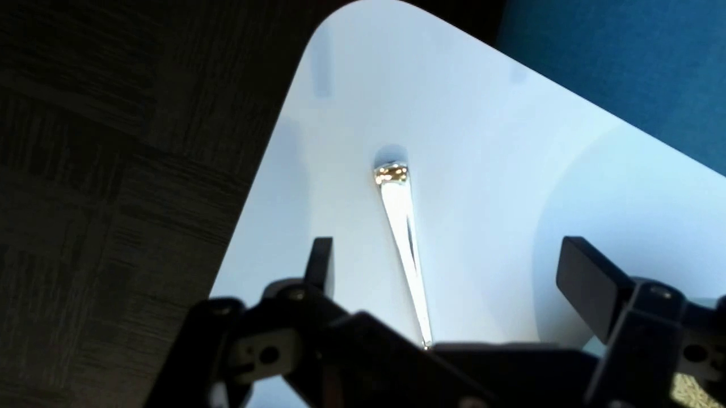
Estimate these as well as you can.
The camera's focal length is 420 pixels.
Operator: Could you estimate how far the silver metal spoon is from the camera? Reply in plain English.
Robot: 21.1 cm from the camera.
